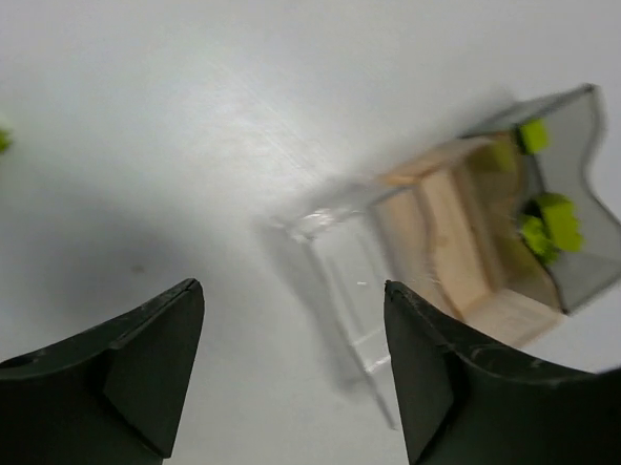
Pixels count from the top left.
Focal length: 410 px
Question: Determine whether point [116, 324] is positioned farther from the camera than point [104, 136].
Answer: no

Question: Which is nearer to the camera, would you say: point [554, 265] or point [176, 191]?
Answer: point [176, 191]

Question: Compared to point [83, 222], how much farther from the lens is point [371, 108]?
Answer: 52 mm

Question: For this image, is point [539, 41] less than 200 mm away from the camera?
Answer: no

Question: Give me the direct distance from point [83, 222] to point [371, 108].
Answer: 222 mm

